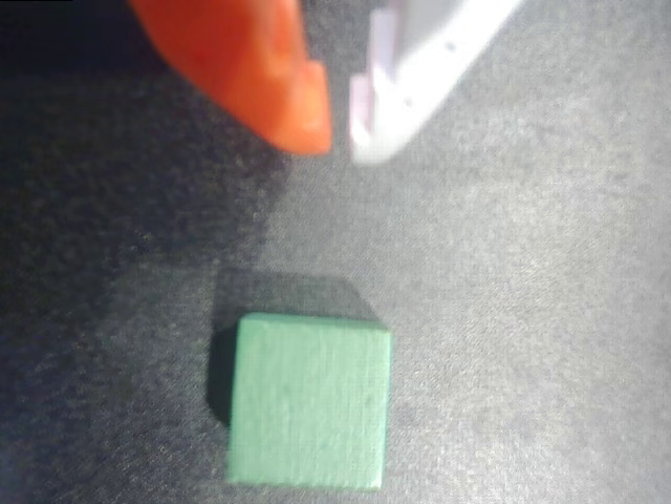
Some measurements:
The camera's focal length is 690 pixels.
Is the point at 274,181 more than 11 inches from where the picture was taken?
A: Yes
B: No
B
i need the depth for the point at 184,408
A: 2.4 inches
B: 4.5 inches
B
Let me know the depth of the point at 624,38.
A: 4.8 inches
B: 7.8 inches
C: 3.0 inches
A
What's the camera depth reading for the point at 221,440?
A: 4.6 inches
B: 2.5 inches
A
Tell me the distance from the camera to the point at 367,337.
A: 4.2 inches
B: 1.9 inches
A
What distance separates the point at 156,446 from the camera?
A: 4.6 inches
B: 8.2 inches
A
